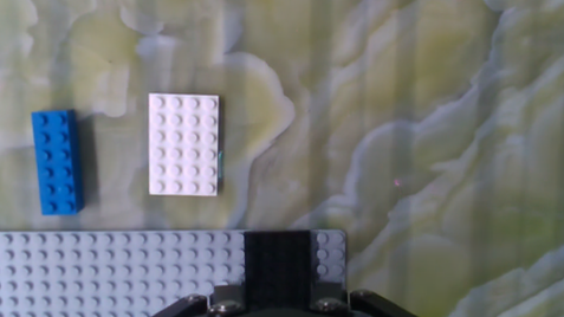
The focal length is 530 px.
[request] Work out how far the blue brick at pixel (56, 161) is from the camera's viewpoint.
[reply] 24.3 cm
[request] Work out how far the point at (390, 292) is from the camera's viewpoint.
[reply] 26.7 cm
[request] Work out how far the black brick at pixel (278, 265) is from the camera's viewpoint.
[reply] 24.4 cm
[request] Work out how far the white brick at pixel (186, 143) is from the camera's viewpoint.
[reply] 24.9 cm
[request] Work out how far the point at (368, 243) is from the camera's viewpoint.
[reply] 26.2 cm
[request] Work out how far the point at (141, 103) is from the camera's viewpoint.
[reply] 24.9 cm
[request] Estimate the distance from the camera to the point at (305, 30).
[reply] 24.4 cm
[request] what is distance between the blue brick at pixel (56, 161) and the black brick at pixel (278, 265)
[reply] 11.1 cm
